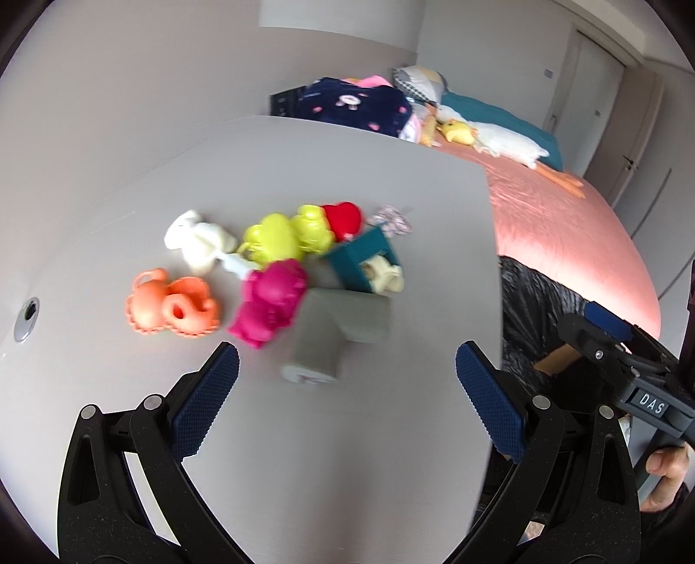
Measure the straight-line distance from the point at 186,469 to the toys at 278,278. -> The distance from the point at 186,469 to the toys at 278,278 is 5.5 in.
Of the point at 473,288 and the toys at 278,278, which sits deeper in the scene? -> Seen from the camera, of the point at 473,288 and the toys at 278,278 the further one is the point at 473,288.
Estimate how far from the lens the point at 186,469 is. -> Looking through the camera, the point at 186,469 is about 4.2 in away.
